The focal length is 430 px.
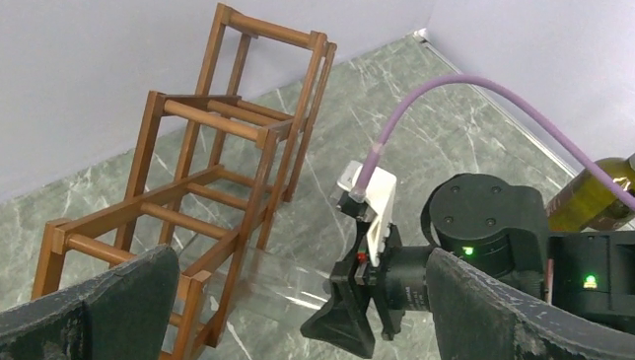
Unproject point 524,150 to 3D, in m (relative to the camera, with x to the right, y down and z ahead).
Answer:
(0.361, -0.051, 0.743)

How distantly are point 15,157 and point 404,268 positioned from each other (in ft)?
1.71

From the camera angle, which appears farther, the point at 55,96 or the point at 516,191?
the point at 55,96

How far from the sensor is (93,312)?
90 millimetres

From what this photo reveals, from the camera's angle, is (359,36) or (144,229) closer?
(144,229)

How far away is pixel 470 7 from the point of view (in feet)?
2.67

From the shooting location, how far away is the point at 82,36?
505 mm

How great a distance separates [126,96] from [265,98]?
0.767ft

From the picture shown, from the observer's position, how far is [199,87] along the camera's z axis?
506 millimetres

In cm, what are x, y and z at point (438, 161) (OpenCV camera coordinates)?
(20.0, -3.0, 70.6)

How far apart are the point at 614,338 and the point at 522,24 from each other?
0.80 metres

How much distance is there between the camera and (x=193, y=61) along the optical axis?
0.62 meters

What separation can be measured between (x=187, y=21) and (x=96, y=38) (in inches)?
4.62

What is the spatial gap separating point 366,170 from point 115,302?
254 millimetres

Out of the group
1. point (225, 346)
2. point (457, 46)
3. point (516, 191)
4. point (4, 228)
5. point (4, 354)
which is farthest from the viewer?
point (457, 46)

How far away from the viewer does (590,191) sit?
0.47 meters

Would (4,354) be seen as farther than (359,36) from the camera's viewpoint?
No

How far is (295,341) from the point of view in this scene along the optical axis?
51.6cm

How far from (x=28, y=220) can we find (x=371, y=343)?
0.49m

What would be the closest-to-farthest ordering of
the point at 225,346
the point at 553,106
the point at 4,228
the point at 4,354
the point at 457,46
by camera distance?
the point at 4,354 < the point at 225,346 < the point at 4,228 < the point at 553,106 < the point at 457,46

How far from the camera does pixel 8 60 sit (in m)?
0.47

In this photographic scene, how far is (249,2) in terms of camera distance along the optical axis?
0.61 metres

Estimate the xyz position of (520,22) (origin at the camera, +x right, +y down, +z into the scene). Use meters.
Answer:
(0.352, -0.273, 0.747)
